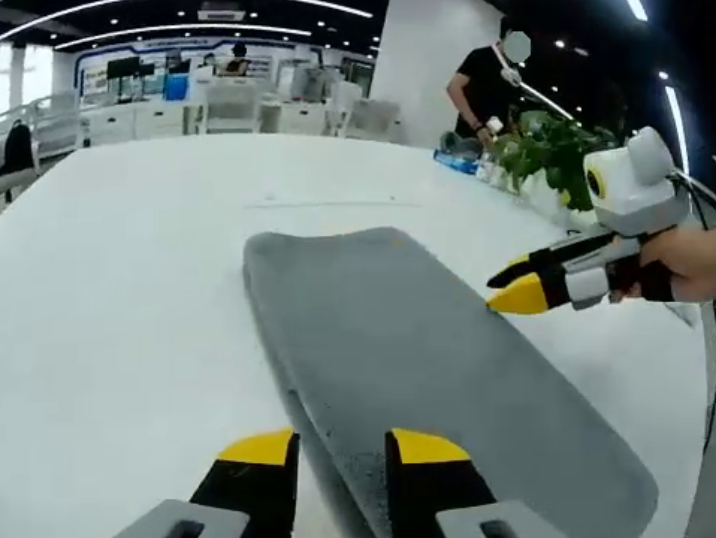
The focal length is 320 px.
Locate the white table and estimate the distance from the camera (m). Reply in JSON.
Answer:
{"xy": [97, 314], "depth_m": 0.177}

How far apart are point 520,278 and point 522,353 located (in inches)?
2.40

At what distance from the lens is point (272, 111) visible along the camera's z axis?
7.704ft

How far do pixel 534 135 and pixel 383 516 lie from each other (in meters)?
0.886

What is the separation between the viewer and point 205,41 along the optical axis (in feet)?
13.969

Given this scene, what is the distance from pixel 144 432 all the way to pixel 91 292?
0.147 m

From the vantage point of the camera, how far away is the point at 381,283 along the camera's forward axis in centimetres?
25.4

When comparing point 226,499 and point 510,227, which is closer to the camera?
point 226,499

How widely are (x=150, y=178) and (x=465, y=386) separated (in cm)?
53.3

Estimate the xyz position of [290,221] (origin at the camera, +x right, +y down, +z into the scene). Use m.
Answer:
(-0.079, -0.056, 0.365)

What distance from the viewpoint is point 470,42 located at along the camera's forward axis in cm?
236.5

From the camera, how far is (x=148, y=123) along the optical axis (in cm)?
185.1

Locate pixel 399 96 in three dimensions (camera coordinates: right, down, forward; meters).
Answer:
(0.472, -1.963, 3.192)

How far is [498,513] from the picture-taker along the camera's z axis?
0.050 meters

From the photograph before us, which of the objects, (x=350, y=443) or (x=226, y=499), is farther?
(x=350, y=443)

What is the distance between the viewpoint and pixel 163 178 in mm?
438

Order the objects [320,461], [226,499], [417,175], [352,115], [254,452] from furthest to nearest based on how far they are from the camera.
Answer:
[352,115] > [417,175] > [320,461] > [254,452] > [226,499]

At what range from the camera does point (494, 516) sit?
0.164 feet
